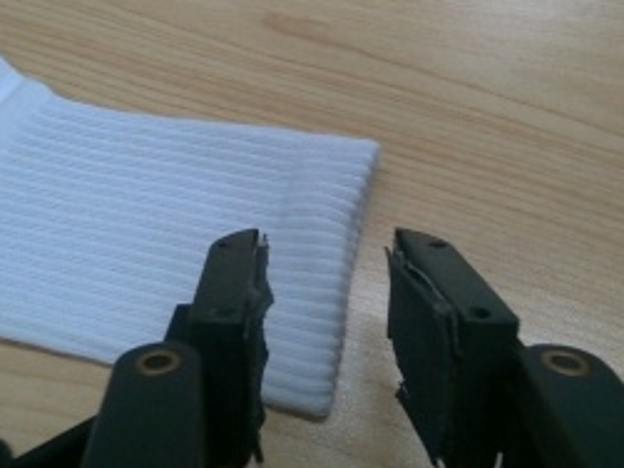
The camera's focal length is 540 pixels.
Measured in 3D, the distance from pixel x=528, y=80 to the pale wooden table near x=500, y=58 is 1.1 centimeters.
Out of pixel x=227, y=304 and pixel x=528, y=80, closest to the camera is pixel x=227, y=304.
When the pale wooden table near x=500, y=58 and pixel x=421, y=304 are compared by distance to the camera, the closer is pixel x=421, y=304.
Seen from the camera, pixel x=364, y=252 lies at a depth of 14.3 centimeters.
In this image, the depth of pixel x=518, y=247 is roughly 14.3 centimeters.
The depth of pixel x=180, y=155 is 15.5 centimeters.
The distance between the lens and pixel x=210, y=65 is 16.7 centimeters.
